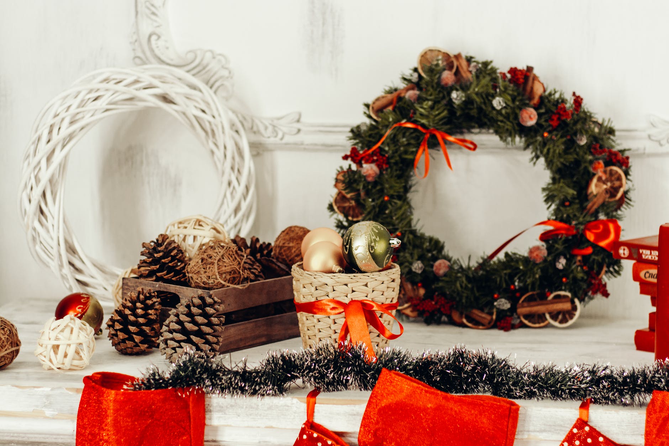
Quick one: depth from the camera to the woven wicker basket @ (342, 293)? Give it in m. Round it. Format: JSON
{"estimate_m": 0.99}
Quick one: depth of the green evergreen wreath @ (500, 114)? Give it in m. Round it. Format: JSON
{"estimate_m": 1.18}
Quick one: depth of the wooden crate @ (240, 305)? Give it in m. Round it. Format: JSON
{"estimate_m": 1.07}
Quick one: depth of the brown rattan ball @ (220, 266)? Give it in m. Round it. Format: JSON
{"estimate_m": 1.06}
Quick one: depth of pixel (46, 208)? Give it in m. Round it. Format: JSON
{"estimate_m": 1.25}
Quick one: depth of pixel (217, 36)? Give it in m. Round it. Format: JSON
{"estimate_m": 1.33}
